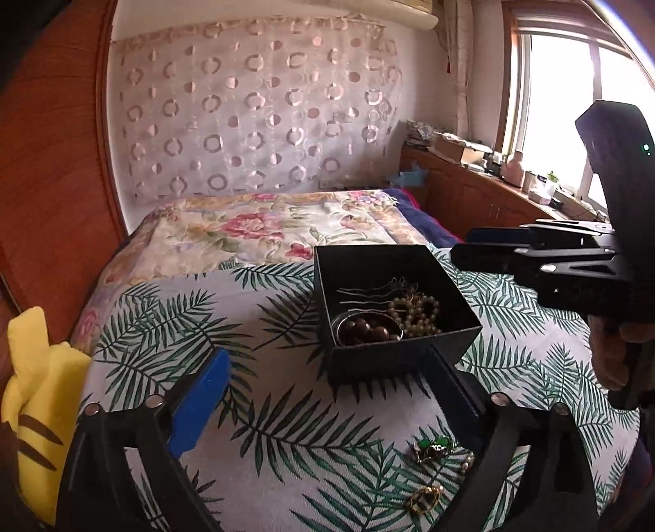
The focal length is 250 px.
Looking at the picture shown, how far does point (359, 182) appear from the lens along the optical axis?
6.769 ft

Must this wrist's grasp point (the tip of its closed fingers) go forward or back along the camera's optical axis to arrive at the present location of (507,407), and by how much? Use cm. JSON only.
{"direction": "back", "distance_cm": 7.2}

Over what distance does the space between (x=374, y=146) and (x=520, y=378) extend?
6.890 feet

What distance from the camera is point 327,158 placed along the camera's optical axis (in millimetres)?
1886

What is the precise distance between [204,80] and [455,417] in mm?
2093

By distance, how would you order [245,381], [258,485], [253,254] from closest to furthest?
1. [258,485]
2. [245,381]
3. [253,254]

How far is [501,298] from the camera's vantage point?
0.291 m

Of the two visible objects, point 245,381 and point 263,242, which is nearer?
point 245,381

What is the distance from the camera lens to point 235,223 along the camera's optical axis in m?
1.044

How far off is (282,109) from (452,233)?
60.81 inches

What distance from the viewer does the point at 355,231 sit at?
1018 millimetres

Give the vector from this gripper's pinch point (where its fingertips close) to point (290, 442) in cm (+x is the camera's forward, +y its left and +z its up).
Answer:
(2.3, 2.6, -8.4)

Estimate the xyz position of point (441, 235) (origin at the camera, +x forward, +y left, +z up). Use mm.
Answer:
(1038, -510, 192)

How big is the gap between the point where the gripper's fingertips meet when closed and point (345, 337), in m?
0.093

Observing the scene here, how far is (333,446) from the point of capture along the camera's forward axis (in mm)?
153

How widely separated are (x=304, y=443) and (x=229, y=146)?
6.474ft

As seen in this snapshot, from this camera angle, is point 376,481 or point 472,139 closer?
point 376,481

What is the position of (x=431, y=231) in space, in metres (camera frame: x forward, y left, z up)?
(1.071, -0.476, 0.216)

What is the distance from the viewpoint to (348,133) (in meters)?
1.787

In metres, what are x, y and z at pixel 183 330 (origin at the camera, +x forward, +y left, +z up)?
(0.227, 0.149, -0.054)

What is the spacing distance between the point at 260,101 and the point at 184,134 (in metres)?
0.616

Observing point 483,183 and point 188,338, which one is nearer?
point 188,338

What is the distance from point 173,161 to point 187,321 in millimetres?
1904

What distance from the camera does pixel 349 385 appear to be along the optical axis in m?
0.196

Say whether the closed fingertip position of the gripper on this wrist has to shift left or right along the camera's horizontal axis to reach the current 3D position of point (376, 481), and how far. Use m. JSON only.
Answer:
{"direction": "right", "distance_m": 0.034}

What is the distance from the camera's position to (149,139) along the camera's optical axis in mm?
1341

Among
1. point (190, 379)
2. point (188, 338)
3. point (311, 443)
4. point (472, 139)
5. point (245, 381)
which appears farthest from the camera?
point (472, 139)
